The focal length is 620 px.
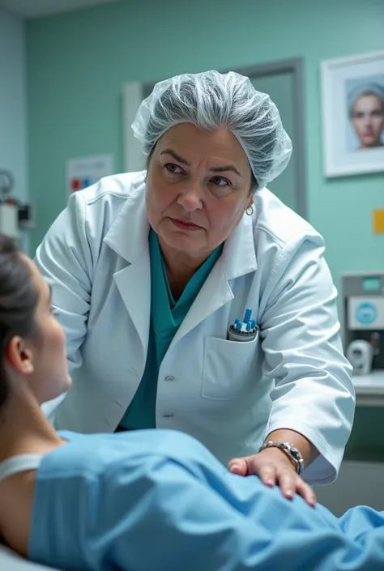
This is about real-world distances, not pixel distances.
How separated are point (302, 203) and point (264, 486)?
2228 mm

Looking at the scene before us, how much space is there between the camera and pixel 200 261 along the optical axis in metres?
1.43

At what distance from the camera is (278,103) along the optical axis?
3.03 metres

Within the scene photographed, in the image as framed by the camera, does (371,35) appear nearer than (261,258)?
No

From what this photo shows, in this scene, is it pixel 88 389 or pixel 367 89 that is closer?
pixel 88 389

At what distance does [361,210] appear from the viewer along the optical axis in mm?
2877

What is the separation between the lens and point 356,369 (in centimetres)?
269

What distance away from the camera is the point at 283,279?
1373 mm

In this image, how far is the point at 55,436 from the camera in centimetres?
88

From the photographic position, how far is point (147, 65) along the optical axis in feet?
10.8

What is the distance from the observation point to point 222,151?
1.25 m

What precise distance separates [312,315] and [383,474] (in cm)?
133

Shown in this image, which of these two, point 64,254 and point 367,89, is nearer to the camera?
point 64,254

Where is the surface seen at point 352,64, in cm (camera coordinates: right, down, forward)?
(74, -103, 287)

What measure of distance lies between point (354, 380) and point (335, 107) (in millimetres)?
1298

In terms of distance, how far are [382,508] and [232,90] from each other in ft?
5.60

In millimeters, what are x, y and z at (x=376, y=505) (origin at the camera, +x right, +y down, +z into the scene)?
(692, 828, 2320)

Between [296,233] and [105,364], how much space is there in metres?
0.53

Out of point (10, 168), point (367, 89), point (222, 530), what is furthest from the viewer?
point (10, 168)

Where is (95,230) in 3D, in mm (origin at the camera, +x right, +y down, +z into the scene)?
(-225, -128, 1435)

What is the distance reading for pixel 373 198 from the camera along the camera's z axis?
9.39 feet

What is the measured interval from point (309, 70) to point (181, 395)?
2123mm

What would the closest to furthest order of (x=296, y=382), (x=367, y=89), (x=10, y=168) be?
1. (x=296, y=382)
2. (x=367, y=89)
3. (x=10, y=168)
